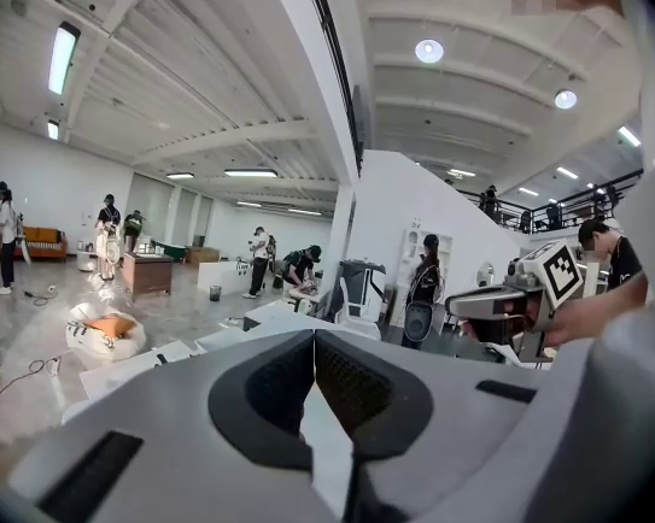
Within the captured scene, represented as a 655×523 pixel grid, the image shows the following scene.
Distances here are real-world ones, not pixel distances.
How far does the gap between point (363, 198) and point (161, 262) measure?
426.4cm

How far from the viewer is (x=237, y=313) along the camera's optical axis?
3013mm

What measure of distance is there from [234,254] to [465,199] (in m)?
6.370

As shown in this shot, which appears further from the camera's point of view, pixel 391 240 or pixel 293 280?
pixel 391 240

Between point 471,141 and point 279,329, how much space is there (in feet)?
28.135

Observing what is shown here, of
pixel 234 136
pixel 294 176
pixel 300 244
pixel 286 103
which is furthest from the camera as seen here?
pixel 300 244

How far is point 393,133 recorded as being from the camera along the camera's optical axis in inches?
235.02

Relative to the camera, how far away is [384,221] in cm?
378.6

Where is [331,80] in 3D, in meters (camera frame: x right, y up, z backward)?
(0.063, 1.550, -1.126)

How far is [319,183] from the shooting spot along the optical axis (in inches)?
144.34

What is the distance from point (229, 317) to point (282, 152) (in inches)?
116.32

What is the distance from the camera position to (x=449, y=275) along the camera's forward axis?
3462 millimetres

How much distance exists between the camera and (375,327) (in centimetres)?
186.2

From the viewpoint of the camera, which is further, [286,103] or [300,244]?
[300,244]

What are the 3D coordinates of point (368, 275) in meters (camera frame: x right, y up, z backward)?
(0.597, -0.206, -2.643)

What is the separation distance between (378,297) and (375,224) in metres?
1.755

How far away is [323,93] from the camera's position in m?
1.072

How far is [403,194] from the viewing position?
3705 millimetres

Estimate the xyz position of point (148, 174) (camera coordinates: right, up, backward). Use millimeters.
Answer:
(-4986, 2346, -3363)

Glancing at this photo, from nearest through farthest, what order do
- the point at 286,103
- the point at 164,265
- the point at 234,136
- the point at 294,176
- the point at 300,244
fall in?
the point at 286,103, the point at 234,136, the point at 164,265, the point at 294,176, the point at 300,244

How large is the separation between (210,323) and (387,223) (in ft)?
12.484

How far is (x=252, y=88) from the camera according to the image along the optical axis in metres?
1.235

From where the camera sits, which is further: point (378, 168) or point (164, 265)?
point (378, 168)
